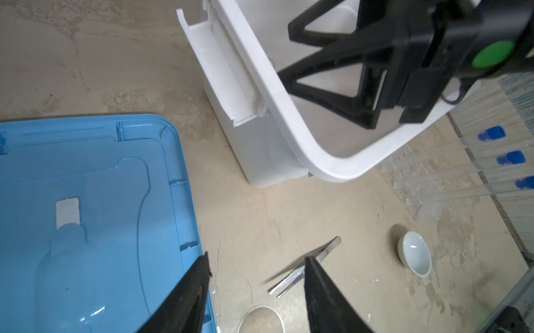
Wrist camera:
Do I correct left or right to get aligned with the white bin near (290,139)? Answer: right
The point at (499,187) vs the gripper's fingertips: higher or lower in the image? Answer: higher
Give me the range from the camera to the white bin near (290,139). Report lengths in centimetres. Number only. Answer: 11.9
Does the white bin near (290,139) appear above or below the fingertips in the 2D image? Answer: above
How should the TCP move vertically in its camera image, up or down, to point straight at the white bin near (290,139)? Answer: up
